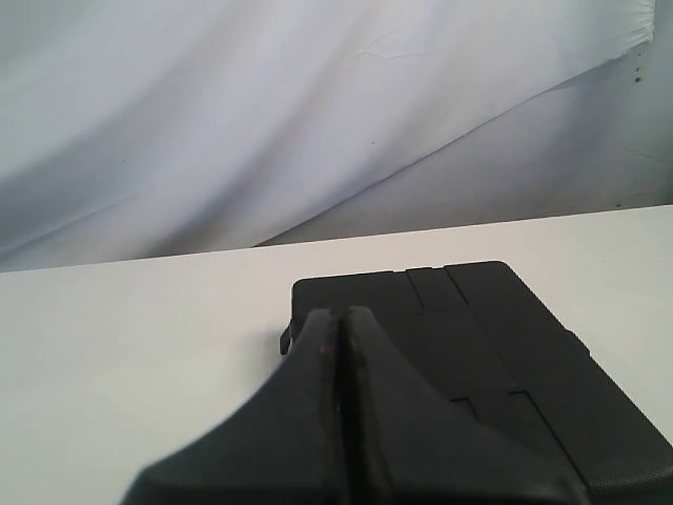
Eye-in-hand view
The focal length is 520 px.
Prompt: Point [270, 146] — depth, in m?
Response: roughly 0.871 m

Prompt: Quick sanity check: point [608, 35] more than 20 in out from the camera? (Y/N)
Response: Y

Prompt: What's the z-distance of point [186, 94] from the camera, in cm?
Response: roughly 81.8 cm

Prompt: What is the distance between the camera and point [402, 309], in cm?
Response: roughly 42.7 cm

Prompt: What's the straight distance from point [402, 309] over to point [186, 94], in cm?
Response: roughly 56.0 cm

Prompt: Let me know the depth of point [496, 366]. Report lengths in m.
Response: roughly 0.353 m

